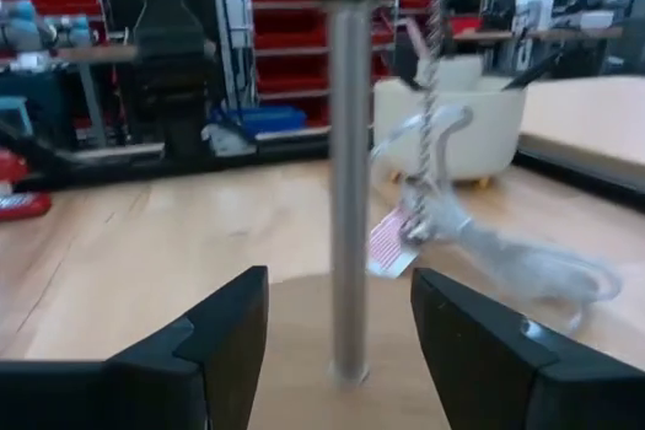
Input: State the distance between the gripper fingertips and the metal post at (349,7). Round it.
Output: I estimate 0.07 m.
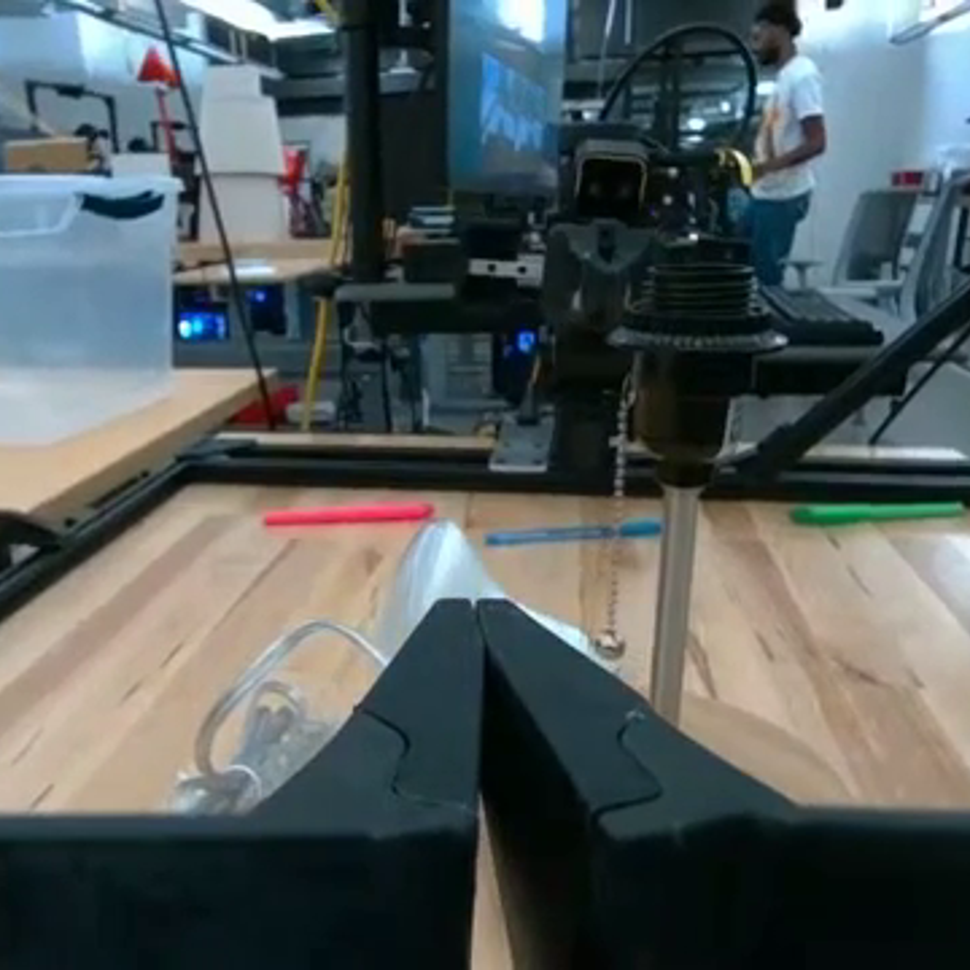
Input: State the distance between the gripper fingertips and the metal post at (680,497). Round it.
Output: I estimate 0.21 m.
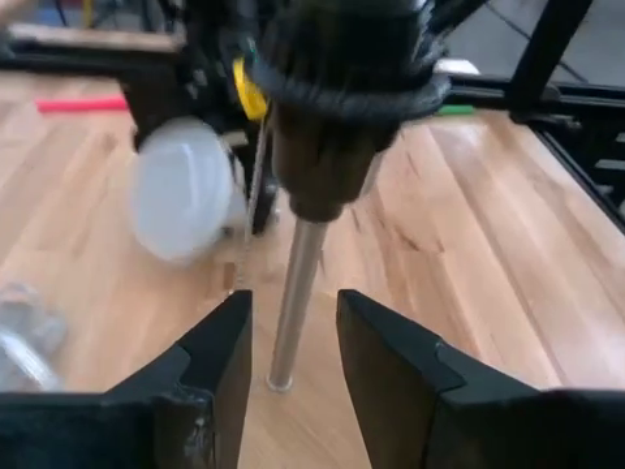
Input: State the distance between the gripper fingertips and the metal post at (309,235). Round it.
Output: I estimate 0.07 m.
